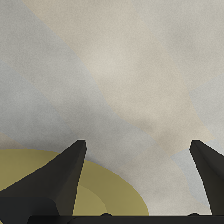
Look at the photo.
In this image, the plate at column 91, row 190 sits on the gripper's left.
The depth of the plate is 17 cm.
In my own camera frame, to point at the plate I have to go down.
